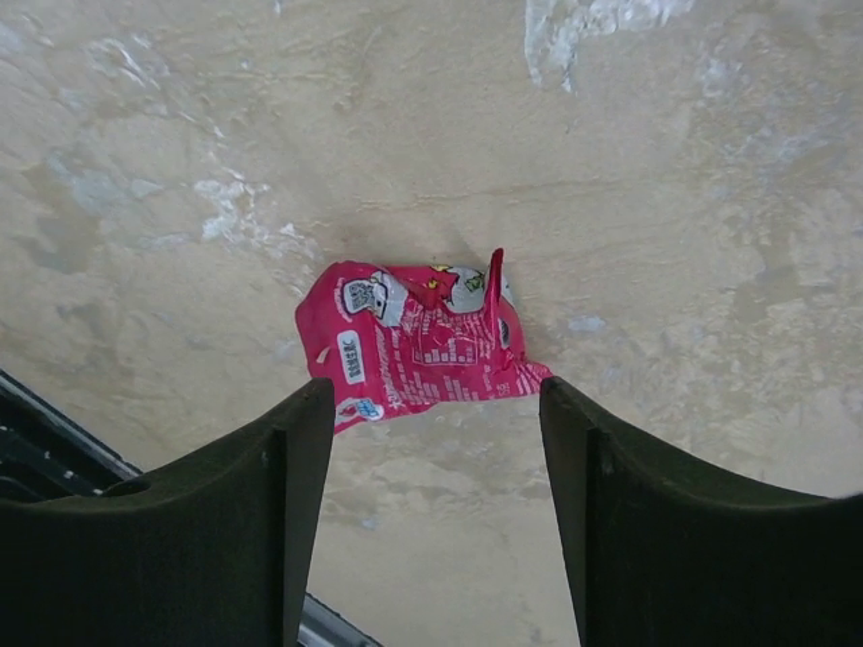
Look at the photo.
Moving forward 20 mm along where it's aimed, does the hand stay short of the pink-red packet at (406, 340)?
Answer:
Yes
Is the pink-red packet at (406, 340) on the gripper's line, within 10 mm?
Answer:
No
